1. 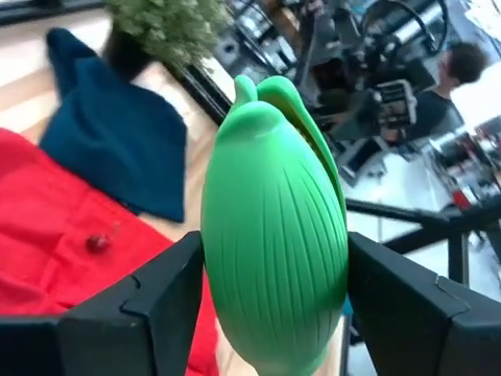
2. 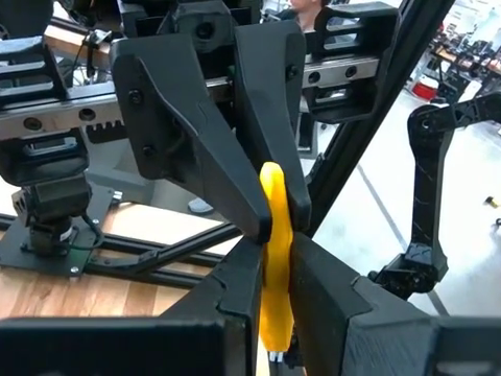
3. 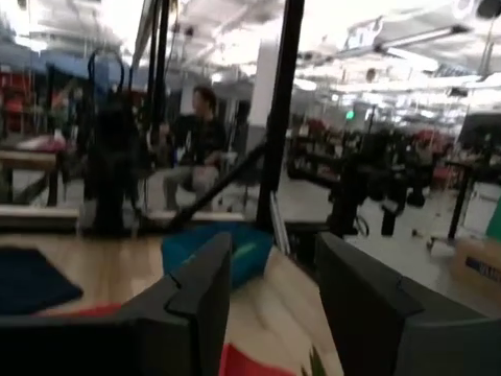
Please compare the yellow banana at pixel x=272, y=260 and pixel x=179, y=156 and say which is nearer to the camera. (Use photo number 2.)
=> the yellow banana at pixel x=272, y=260
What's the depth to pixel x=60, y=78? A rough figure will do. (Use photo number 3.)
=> 386 cm
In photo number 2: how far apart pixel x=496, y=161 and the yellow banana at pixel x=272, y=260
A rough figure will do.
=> 565 cm
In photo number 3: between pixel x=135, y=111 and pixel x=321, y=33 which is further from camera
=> pixel x=321, y=33
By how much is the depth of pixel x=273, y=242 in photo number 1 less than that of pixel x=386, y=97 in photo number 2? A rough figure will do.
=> 29 cm
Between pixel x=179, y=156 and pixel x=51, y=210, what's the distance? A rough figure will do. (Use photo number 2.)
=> 40 cm
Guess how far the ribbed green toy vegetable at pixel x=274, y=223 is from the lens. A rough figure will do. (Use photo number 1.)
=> 8 cm
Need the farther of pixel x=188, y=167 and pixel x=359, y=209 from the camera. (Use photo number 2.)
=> pixel x=359, y=209
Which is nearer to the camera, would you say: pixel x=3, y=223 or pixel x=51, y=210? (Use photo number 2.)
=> pixel x=51, y=210
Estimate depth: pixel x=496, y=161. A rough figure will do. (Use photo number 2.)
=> 462 cm
